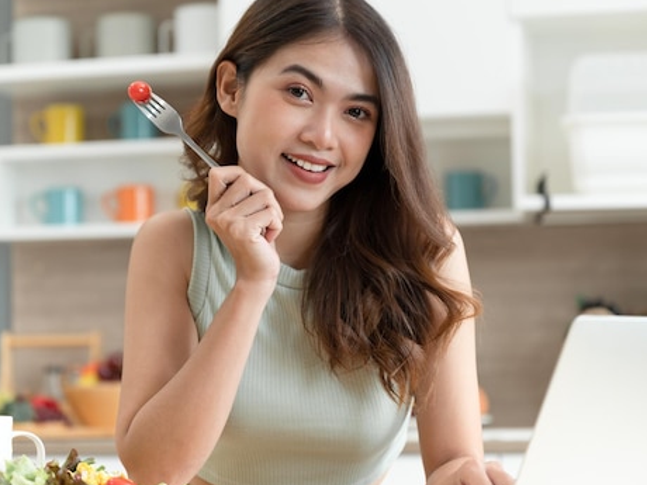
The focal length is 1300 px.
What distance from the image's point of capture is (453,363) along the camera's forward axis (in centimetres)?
156

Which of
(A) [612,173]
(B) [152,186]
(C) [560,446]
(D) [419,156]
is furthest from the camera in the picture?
(B) [152,186]

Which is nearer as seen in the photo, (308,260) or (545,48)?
(308,260)

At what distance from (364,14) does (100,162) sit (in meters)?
2.02

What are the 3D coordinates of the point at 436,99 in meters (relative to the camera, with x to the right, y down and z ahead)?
(0.26, -0.33, 3.01)

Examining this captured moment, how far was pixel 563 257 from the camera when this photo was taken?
3.26 meters

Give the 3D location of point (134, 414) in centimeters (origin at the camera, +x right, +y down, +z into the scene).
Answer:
(-22, 20, 149)

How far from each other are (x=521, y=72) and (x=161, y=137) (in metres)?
0.97

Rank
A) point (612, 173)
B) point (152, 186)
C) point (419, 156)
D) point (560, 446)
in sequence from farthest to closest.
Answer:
1. point (152, 186)
2. point (612, 173)
3. point (419, 156)
4. point (560, 446)

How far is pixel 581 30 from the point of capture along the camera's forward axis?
10.5ft

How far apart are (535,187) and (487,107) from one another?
11.7 inches

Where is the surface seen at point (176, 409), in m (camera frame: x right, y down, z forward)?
(-0.16, 0.18, 1.40)

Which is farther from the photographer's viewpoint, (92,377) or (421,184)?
(92,377)

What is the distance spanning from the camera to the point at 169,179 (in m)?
3.42

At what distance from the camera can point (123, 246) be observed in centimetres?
349

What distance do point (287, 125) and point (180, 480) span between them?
1.39 feet

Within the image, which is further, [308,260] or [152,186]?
[152,186]

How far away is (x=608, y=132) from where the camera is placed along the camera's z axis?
2.89m

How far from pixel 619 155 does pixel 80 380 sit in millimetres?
1379

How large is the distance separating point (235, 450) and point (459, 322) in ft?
1.01

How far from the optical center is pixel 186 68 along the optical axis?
10.4 feet

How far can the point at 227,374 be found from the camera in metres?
1.40

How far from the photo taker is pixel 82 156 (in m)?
3.34
